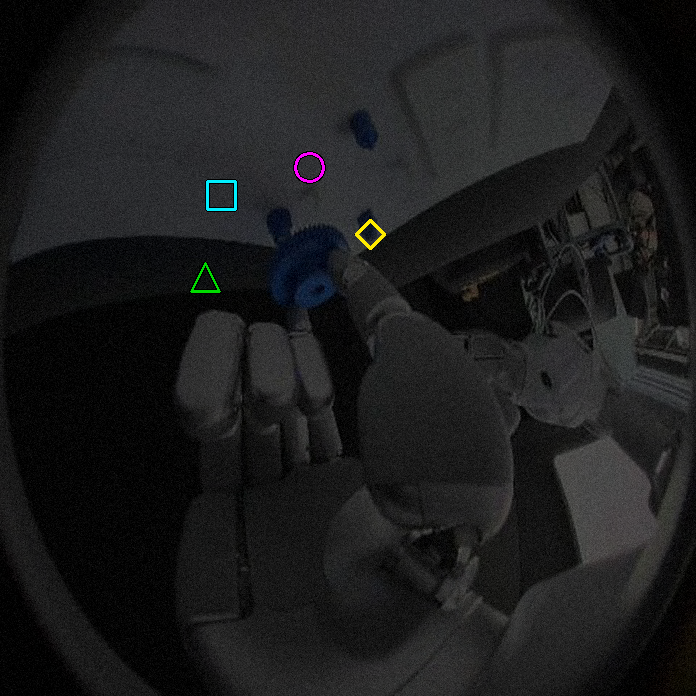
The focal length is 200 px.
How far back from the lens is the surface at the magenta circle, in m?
It's 0.113 m away.
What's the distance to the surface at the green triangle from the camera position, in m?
About 0.189 m.
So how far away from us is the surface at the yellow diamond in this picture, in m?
About 0.185 m from the camera.
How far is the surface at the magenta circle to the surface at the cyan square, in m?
Close to 0.063 m.
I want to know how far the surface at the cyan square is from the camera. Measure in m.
Approximately 0.102 m.
